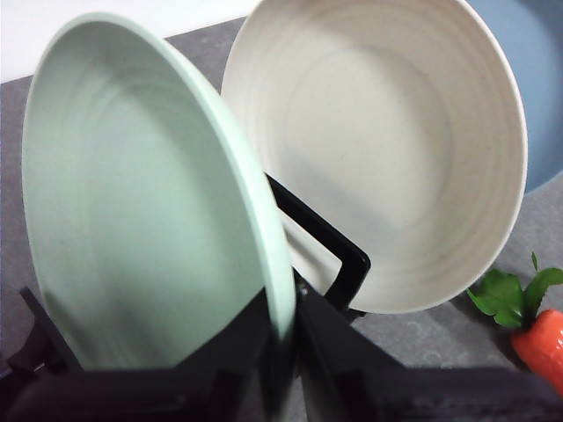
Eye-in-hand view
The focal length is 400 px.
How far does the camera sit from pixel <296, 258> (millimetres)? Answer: approximately 291 mm
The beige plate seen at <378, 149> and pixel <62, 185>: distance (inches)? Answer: approximately 6.9 in
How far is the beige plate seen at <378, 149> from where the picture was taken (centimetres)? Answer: approximately 24.0 cm
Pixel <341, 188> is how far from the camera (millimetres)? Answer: approximately 266 mm
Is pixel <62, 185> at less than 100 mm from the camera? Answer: no
